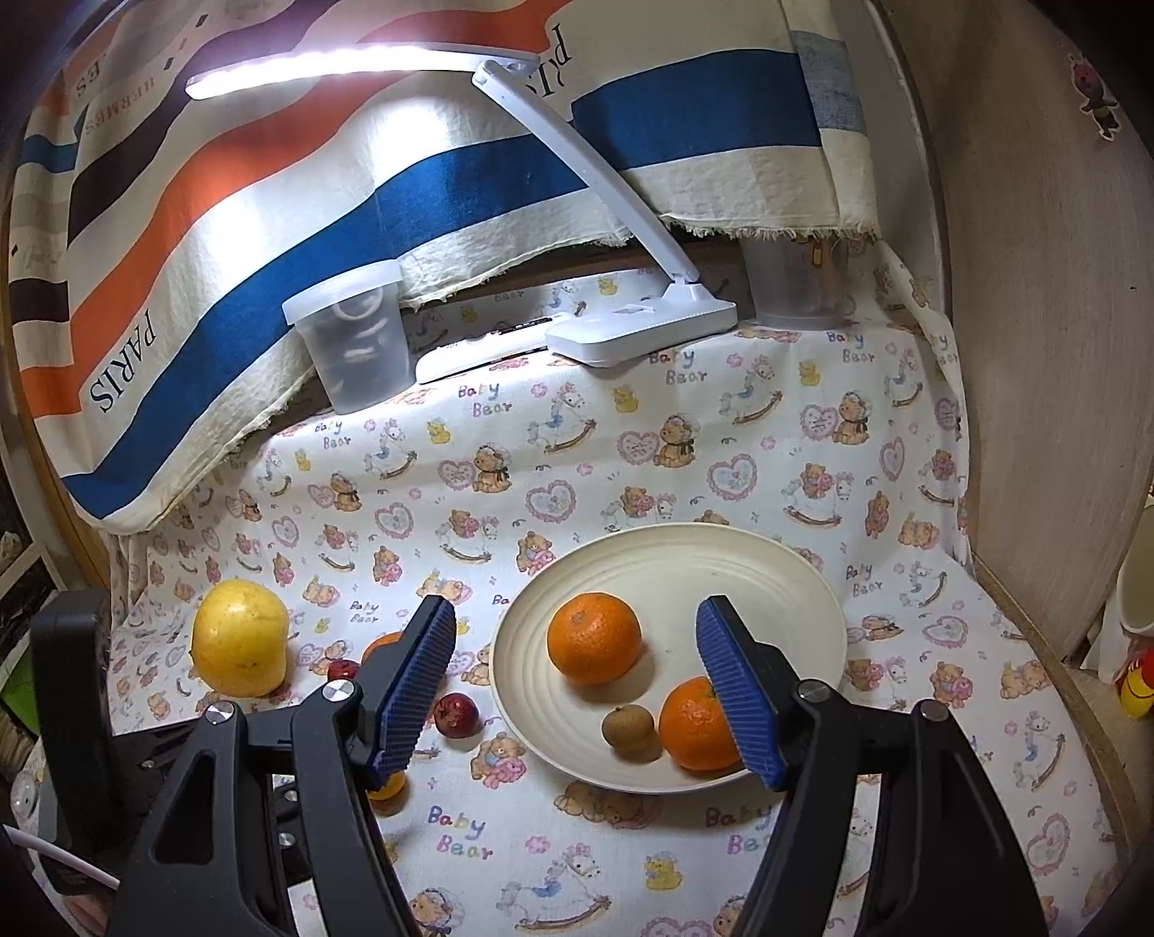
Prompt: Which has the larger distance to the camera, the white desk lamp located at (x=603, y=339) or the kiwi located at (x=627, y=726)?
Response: Probably the white desk lamp.

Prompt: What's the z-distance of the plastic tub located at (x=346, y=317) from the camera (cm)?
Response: I'd say 27.9 centimeters.

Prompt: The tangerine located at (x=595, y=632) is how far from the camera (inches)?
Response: Depth: 8.4 inches.

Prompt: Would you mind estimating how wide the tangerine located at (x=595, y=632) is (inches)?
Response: I'd say 1.9 inches.

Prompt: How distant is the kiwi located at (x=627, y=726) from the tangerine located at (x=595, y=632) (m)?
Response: My estimate is 0.051 meters.

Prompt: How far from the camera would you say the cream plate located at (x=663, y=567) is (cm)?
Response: 29.2 centimeters from the camera.

